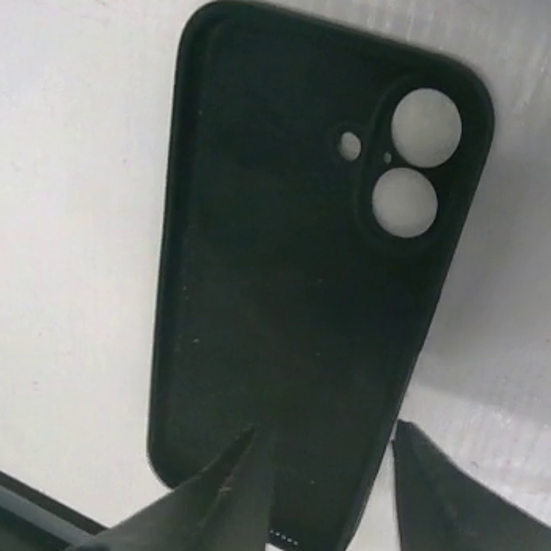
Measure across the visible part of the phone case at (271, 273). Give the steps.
Real size ≈ 7.7 cm
Opposite edges: (165, 238), (427, 325)
Apparent size = sqrt((427 - 165)^2 + (325 - 238)^2) = 276 px
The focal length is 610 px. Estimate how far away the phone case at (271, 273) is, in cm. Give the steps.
Distance = focal length * real size / apparent size = 610 * 7.7 / 276 = 17.0 cm
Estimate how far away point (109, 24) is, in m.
0.157
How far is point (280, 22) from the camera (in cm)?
13.8
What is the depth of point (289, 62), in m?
0.141
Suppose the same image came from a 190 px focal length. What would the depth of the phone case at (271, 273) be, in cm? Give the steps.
Distance = focal length * real size / apparent size = 190 * 7.7 / 276 = 5.3 cm
